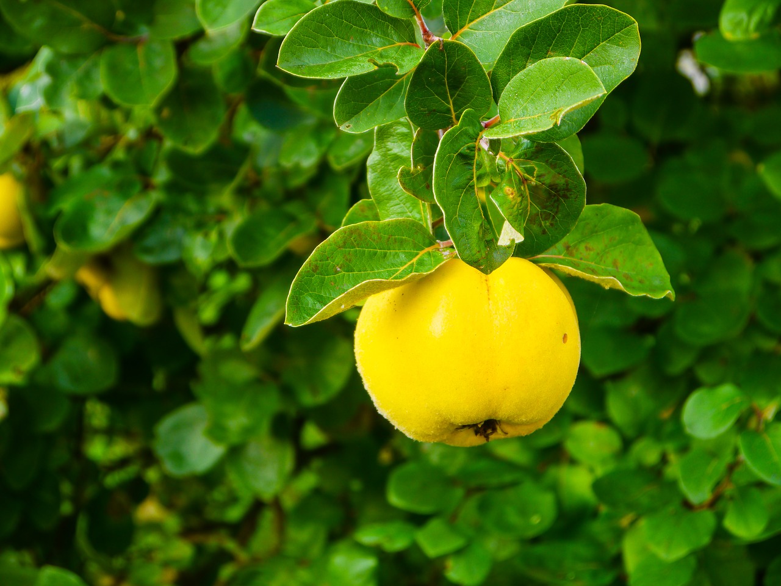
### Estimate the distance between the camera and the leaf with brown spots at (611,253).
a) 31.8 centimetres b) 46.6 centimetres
b

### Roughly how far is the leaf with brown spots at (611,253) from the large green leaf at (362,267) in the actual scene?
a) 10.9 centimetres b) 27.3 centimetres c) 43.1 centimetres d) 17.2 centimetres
a

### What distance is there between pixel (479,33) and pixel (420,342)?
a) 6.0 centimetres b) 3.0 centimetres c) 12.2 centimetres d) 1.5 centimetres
c

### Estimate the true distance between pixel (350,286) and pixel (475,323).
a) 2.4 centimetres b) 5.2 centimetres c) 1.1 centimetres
b

